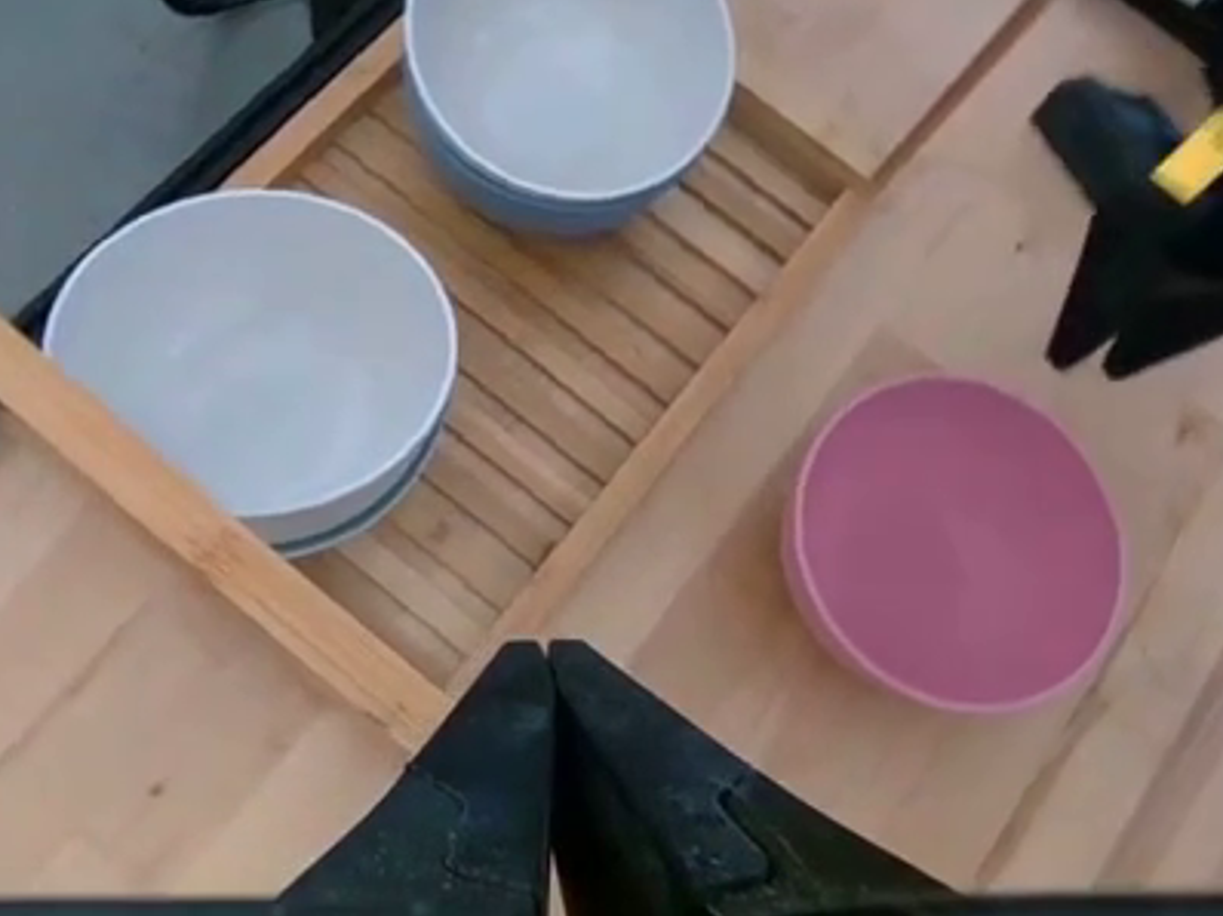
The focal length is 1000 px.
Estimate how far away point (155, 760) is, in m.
0.44
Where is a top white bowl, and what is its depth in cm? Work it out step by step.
Location: (570, 47)
Opposite edges: (413, 73), (732, 73)
Size in the image = 732 - 413 = 319 px
Real size ≈ 14.1 cm
Depth = focal length × real size / size in the image = 1000 × 14.1 / 319 = 44.2 cm
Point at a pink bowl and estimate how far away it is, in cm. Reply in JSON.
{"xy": [954, 554], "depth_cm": 48.2}
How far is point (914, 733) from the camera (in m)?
0.47
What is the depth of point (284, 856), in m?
0.43
